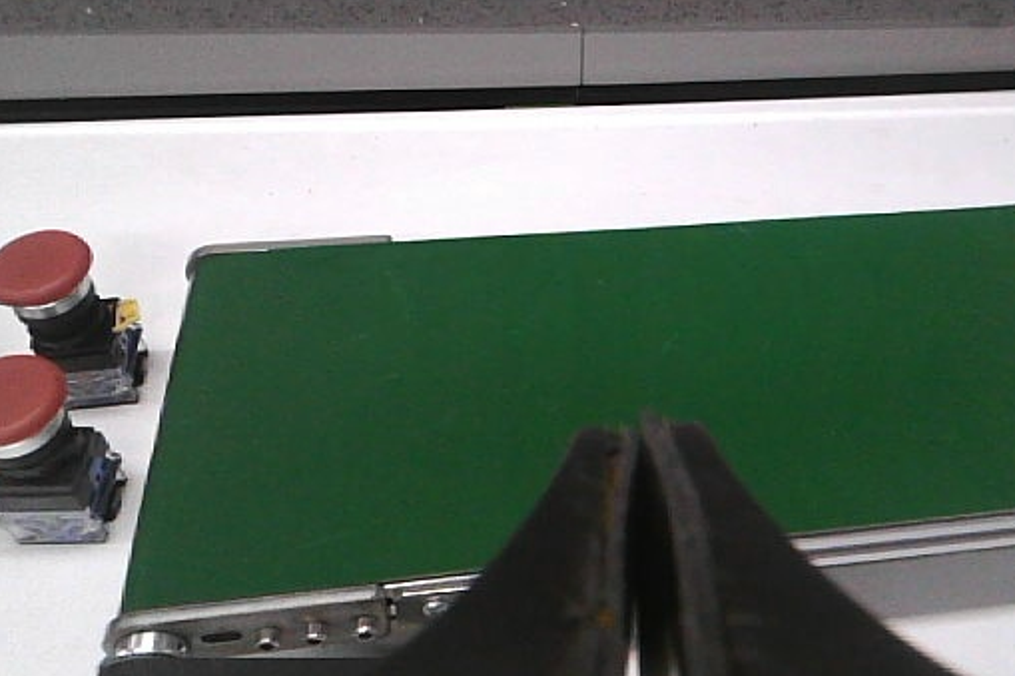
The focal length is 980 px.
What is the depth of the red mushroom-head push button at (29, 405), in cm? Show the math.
Real size ≈ 3.4 cm
Opposite edges: (29, 355), (29, 453)
Apparent size = 453 − 355 = 98 px
Distance from the camera = focal length × real size ÷ apparent size = 980 × 3.4 ÷ 98 = 34.0 cm
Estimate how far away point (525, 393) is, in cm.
35.3
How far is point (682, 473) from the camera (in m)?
0.099
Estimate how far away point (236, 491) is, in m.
0.319
